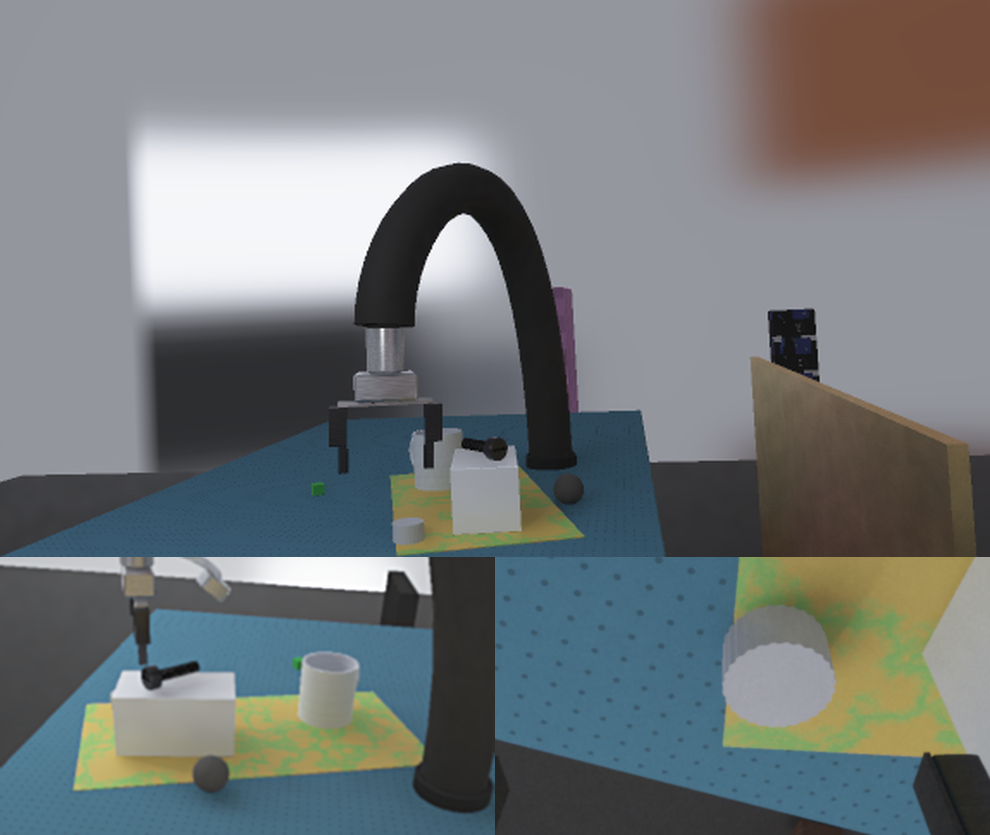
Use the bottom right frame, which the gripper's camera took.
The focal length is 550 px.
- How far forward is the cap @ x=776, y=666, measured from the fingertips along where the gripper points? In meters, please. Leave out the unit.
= 0.060
